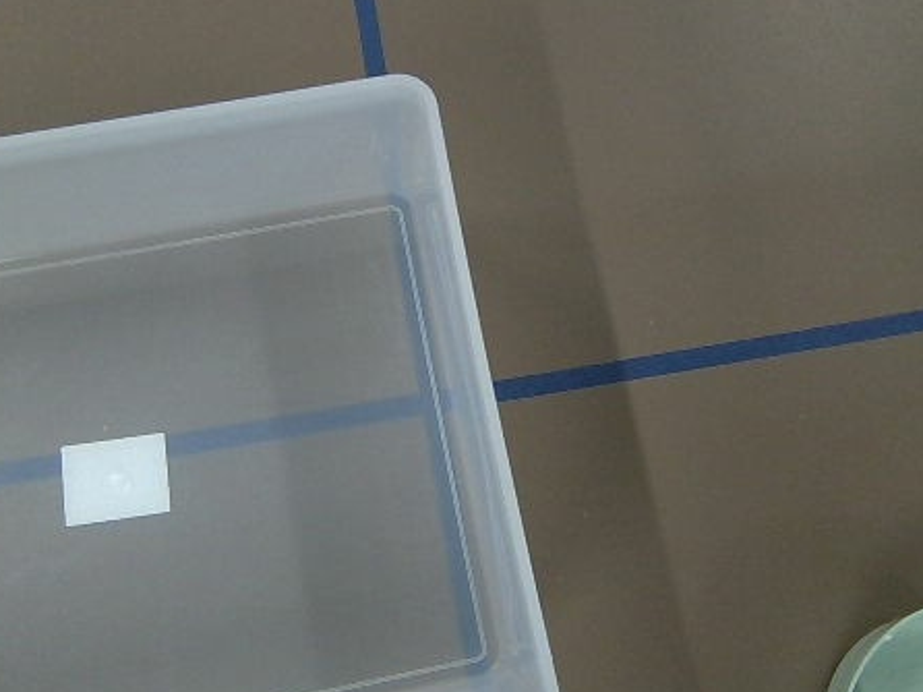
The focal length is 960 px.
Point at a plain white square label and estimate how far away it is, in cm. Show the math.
Pixel: (116, 477)
Endpoints: (64, 486), (167, 473)
Size in pixels = sqrt((167 - 64)^2 + (486 - 473)^2) = 104 px
Physical size: about 4.4 cm
Depth = focal length * physical size / size in pixels = 960 * 4.4 / 104 = 40.6 cm
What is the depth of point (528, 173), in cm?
46.1
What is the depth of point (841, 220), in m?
0.47
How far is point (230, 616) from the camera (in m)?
0.41
